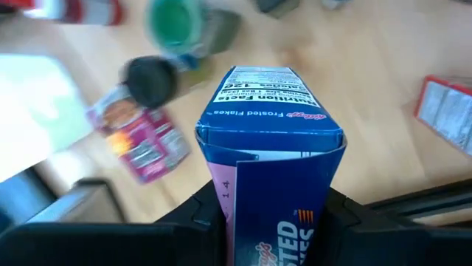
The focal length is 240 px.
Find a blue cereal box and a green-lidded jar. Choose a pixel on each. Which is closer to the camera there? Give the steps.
Blue cereal box: at (271, 137), depth ≈ 6.3 cm
Green-lidded jar: at (194, 28), depth ≈ 16.7 cm
Compare the depths: 6.3 < 16.7
Closer: blue cereal box
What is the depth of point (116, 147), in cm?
31.6
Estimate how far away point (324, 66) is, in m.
0.254
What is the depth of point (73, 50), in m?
0.327
